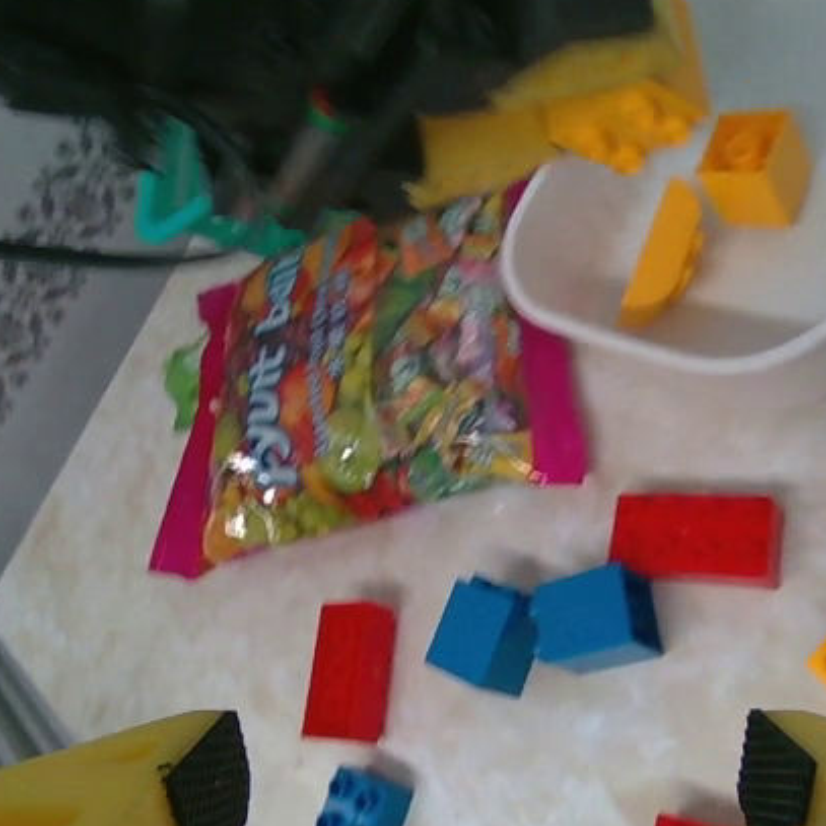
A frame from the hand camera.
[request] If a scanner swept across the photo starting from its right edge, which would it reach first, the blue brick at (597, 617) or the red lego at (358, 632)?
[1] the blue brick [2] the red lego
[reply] [1] the blue brick
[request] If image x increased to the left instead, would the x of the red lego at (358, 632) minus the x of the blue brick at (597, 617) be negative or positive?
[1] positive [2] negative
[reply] [1] positive
